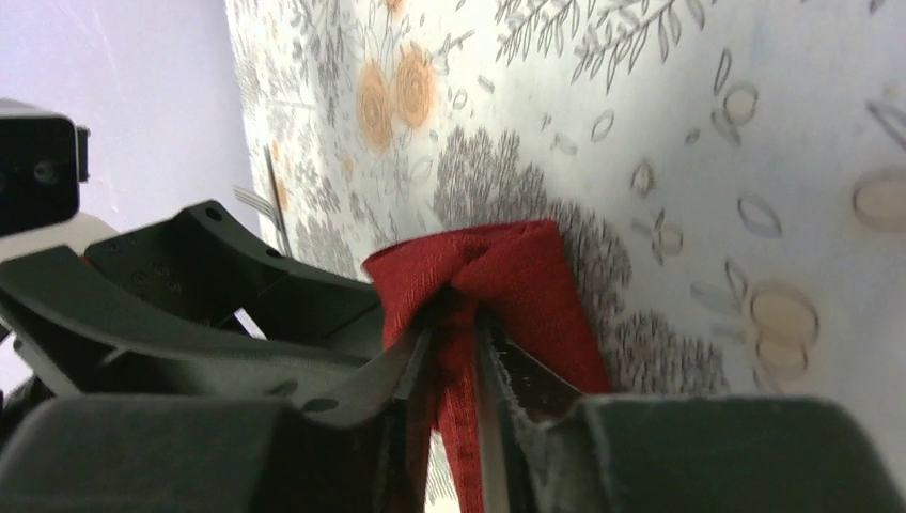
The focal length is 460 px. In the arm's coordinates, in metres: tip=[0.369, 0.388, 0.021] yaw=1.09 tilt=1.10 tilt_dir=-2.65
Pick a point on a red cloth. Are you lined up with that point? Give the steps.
Red cloth: at (498, 261)
Spot straight below the gripper: (495, 306)
Error right in the image ~ 0.025 m
Error up in the image ~ 0.028 m
Image right, in the arm's axes = (cos(yaw), sin(yaw)) = (cos(1.09), sin(1.09)) = (0.462, 0.887)
Image up, in the arm's axes = (-sin(yaw), cos(yaw)) = (-0.887, 0.462)
Move = error right * image right + error up * image up = 0.025 * (0.462, 0.887) + 0.028 * (-0.887, 0.462) = (-0.013, 0.035) m
New position = tip + move = (0.369, 0.388) + (-0.013, 0.035) = (0.356, 0.423) m
Distance to move = sqrt((-0.013)**2 + 0.035**2) = 0.037 m
Lined up (within 0.02 m)? 0.037 >= 0.02, so no
